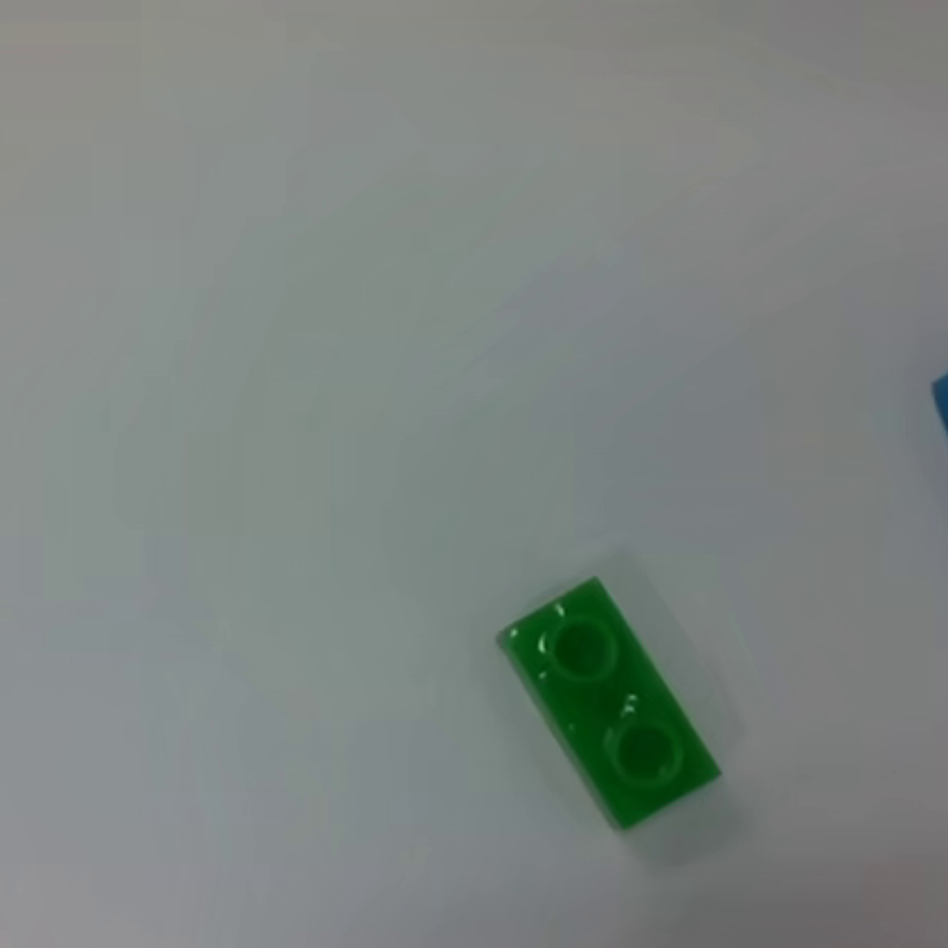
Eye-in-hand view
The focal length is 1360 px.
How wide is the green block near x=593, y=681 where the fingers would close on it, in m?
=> Maybe 0.016 m.
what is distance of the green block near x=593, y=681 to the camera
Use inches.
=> Roughly 7.3 in from the viewpoint.
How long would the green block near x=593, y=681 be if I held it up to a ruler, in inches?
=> Around 1.2 in long.
